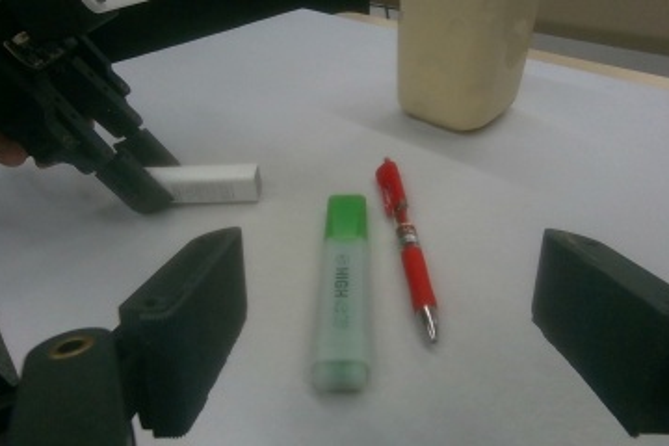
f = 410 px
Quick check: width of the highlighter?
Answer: 1 in.
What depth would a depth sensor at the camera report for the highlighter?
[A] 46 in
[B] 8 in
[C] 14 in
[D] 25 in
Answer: [B]
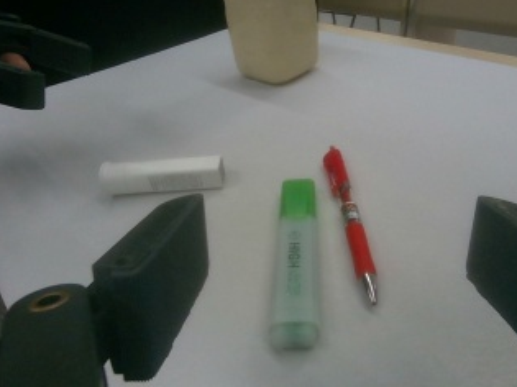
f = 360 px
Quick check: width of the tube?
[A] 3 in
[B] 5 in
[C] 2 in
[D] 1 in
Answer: [D]
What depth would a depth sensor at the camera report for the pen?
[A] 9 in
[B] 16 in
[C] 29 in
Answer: [A]
